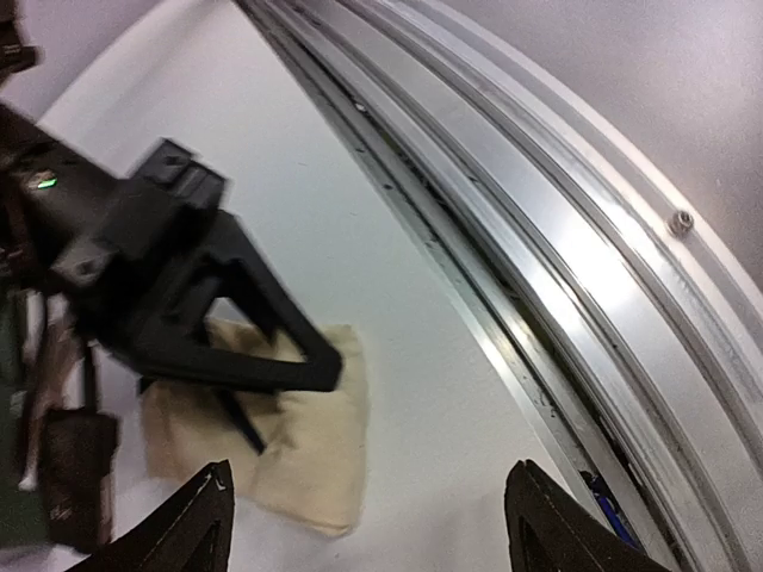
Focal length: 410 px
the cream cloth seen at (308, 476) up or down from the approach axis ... down
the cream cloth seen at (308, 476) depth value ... 15.1 cm
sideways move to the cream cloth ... 2.5 cm to the left
